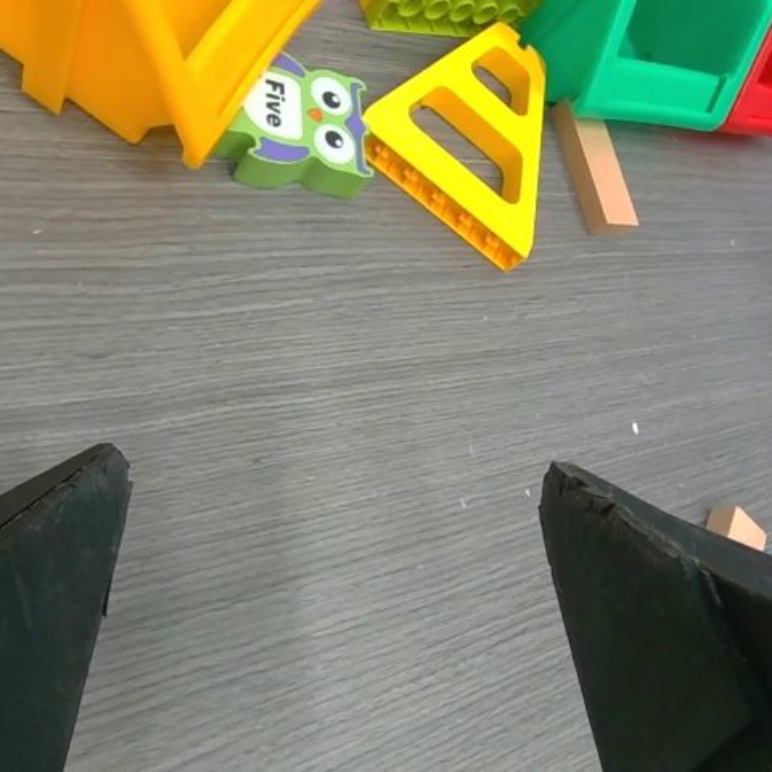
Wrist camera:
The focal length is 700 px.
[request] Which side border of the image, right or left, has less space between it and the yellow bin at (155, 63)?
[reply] left
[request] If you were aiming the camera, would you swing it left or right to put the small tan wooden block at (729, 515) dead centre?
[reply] right
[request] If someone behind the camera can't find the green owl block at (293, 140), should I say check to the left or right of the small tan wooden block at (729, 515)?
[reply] left
